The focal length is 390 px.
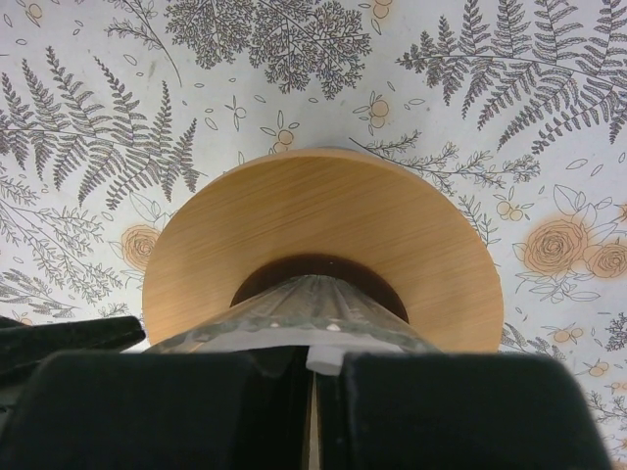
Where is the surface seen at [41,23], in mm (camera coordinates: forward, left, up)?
(227, 165, 129)

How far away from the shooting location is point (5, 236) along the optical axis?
0.29 m

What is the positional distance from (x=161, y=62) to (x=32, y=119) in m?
0.10

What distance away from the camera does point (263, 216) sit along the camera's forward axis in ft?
0.38

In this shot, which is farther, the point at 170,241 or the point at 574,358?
the point at 574,358

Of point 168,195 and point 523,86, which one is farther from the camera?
point 168,195

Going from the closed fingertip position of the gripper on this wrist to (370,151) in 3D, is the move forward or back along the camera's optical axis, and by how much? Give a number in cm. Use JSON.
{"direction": "forward", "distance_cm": 9.5}

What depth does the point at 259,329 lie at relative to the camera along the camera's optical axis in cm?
7.7

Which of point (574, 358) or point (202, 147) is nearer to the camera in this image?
point (202, 147)

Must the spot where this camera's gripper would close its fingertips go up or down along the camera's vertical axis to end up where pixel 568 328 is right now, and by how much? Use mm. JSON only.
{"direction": "down", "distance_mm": 48}

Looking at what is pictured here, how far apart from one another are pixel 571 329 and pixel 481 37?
220 millimetres

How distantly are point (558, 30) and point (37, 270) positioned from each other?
0.39 meters

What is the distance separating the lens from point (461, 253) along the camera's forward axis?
0.12m

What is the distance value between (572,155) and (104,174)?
0.31 m

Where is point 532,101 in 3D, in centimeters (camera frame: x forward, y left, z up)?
(22.6, -12.8, 8.2)

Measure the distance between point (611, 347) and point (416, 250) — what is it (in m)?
0.27

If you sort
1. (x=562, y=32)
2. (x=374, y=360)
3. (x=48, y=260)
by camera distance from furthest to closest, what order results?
(x=48, y=260), (x=562, y=32), (x=374, y=360)

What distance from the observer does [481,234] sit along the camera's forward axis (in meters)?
0.26

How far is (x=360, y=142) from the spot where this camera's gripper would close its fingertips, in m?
0.13

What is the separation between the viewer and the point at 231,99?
237mm

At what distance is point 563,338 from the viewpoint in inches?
11.44

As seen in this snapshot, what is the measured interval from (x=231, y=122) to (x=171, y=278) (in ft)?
0.48

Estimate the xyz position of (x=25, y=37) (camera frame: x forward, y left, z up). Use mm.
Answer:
(231, 177, 122)

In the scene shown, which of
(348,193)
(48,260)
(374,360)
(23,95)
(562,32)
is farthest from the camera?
(48,260)

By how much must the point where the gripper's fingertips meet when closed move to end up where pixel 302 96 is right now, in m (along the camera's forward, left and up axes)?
(0.085, 0.007, 0.107)

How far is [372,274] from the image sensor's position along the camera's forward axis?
0.407ft

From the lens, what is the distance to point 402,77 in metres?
0.23
